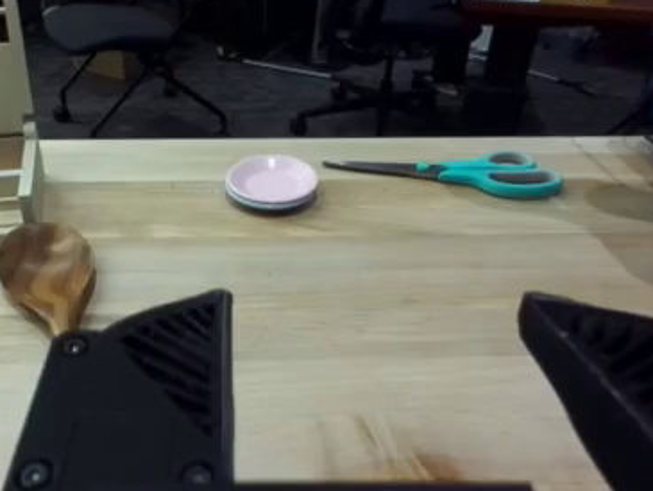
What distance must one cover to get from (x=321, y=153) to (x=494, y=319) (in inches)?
10.34

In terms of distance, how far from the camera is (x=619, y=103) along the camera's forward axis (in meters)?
3.264

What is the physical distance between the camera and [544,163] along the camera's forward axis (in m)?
0.664

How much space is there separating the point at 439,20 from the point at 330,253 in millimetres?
1970

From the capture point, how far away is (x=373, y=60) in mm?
2395

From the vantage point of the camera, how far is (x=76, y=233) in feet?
1.542

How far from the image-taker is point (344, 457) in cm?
35.3

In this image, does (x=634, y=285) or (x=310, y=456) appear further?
(x=634, y=285)

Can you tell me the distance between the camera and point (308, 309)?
0.453m

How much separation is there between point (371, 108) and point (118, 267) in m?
2.518

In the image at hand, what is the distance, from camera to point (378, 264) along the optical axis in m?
0.505

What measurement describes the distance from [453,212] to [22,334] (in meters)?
0.361

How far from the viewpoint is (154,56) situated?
2.441m

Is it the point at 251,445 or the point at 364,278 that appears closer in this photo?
the point at 251,445

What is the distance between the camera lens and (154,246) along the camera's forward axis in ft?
1.632

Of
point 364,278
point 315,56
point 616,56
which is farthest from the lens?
point 616,56

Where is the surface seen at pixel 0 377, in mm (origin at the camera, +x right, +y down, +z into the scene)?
(-197, 80, 372)

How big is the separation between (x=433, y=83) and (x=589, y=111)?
72.4cm

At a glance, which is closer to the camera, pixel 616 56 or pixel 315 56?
pixel 315 56

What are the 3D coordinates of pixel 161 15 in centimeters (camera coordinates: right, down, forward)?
(-61.9, -86.5, 239.5)

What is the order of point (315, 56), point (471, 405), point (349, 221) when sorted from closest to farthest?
point (471, 405)
point (349, 221)
point (315, 56)

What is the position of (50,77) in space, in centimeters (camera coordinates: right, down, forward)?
(-132.4, -80.8, 299.5)

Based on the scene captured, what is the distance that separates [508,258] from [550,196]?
0.114 m
